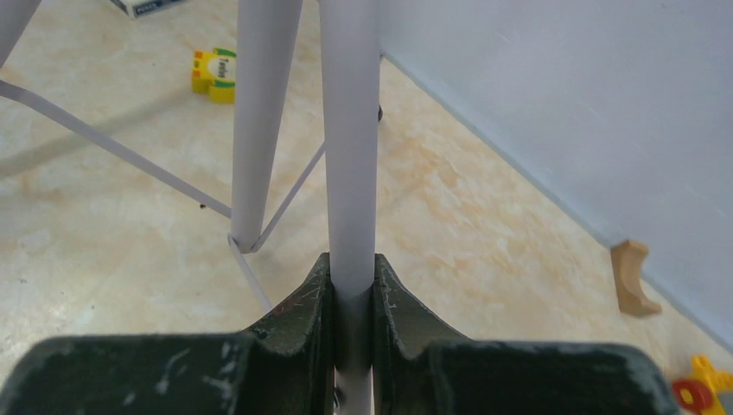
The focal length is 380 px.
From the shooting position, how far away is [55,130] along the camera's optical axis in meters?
0.285

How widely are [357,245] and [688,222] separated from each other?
433mm

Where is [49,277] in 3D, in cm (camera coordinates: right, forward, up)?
(-20.3, 23.6, -4.3)

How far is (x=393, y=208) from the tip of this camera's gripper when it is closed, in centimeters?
20.3

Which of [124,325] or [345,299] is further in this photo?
[124,325]

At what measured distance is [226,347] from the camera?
34 mm

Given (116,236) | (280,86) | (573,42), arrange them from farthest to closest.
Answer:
(573,42), (116,236), (280,86)

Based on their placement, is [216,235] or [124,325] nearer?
[124,325]

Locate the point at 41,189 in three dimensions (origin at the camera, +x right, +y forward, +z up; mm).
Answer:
(-229, 260, 14)

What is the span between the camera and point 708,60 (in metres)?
0.304

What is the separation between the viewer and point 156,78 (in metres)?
0.338

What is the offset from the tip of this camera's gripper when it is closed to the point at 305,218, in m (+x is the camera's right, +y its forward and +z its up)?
(-0.047, 0.166, 0.013)

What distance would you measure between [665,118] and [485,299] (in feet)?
0.784

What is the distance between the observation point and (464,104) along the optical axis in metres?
0.462

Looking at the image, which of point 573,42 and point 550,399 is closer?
point 550,399

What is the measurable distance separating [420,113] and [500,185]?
12.0 cm

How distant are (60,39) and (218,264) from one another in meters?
0.255

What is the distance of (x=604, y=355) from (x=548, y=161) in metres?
0.455

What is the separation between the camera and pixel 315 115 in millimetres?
376

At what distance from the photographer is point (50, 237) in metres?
0.248

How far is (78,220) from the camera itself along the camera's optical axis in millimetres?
258

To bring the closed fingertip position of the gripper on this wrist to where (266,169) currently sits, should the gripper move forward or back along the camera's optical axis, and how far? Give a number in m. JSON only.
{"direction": "forward", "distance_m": 0.030}

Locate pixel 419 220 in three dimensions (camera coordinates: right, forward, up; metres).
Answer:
(0.050, 0.352, -0.009)

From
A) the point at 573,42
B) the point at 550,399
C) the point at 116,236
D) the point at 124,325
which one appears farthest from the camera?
the point at 573,42

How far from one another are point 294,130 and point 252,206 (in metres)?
0.172

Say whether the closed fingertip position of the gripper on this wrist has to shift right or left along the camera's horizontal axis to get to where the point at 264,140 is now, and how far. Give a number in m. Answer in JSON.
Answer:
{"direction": "left", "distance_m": 0.040}

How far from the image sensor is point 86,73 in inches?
12.49
